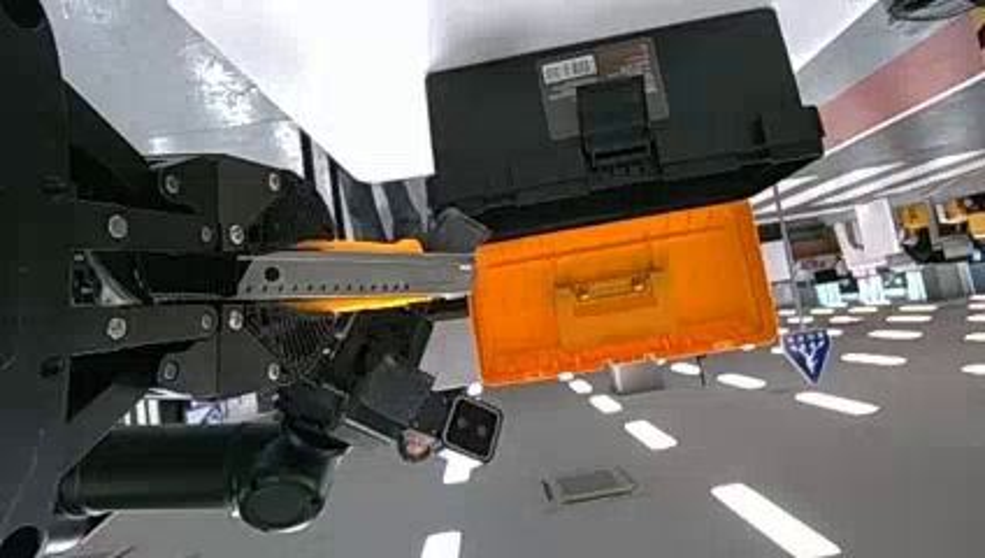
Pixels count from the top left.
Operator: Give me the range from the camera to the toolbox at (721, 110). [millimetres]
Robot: Roughly 445 millimetres from the viewpoint.
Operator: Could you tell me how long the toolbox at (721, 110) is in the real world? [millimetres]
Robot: That's around 328 millimetres.
